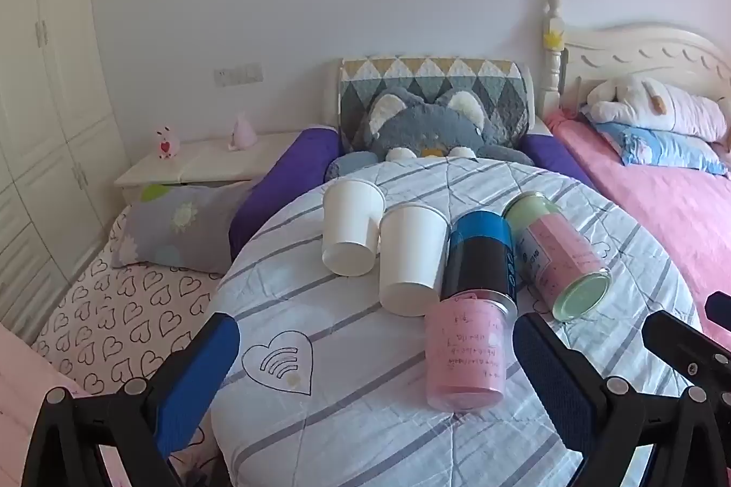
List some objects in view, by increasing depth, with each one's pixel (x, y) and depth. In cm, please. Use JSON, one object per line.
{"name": "pink can", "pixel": [465, 337], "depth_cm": 20.4}
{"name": "pink can", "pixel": [564, 267], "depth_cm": 24.7}
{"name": "black and blue can", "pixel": [480, 263], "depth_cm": 26.0}
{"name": "white paper cup", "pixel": [414, 235], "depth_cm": 29.3}
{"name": "white paper cup", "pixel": [353, 209], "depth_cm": 33.4}
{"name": "blue pillow", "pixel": [546, 152], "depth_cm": 88.1}
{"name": "blue pillow", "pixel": [302, 168], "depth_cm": 88.7}
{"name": "gray floral pillow", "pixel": [187, 226], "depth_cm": 97.3}
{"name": "gray plush toy", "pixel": [399, 125], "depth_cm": 98.5}
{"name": "pink figurine", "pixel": [244, 136], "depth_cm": 128.2}
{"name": "pink figurine", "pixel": [169, 143], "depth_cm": 134.5}

